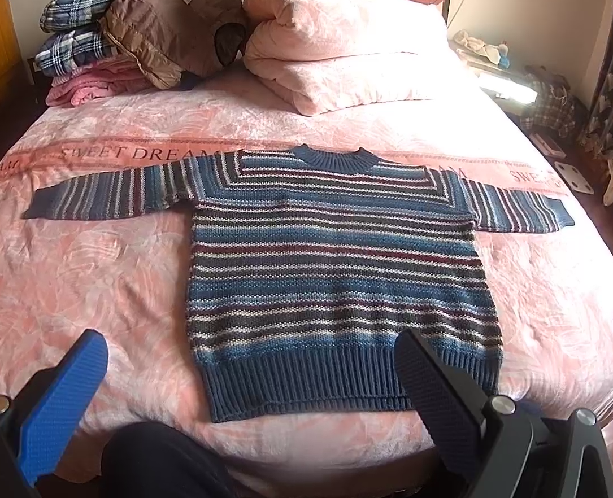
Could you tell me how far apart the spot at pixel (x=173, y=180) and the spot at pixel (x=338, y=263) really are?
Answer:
0.381 meters
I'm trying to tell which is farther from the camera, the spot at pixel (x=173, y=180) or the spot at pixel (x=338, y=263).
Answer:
the spot at pixel (x=173, y=180)
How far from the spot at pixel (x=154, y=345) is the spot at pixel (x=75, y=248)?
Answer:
0.264 meters
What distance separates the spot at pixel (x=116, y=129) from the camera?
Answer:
0.799 meters
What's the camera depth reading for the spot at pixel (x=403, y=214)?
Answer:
0.681 meters
